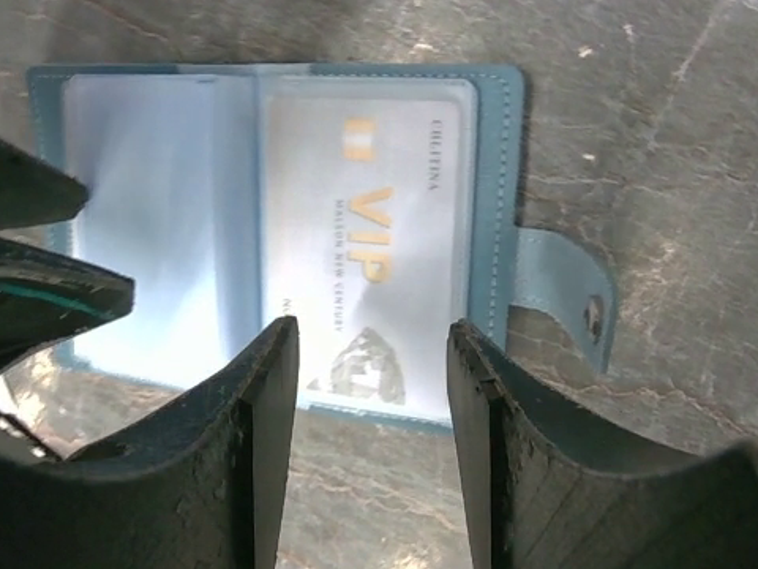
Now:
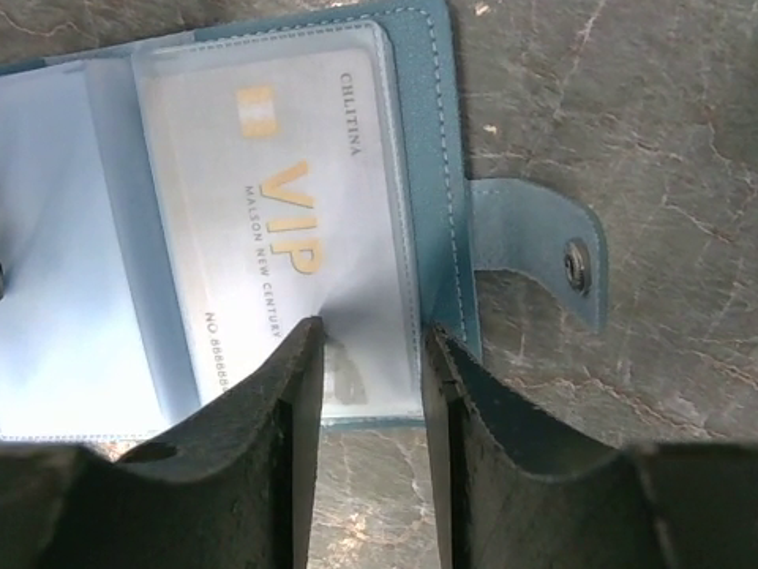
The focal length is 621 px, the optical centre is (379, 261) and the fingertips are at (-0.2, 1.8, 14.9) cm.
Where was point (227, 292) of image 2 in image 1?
[304, 285]
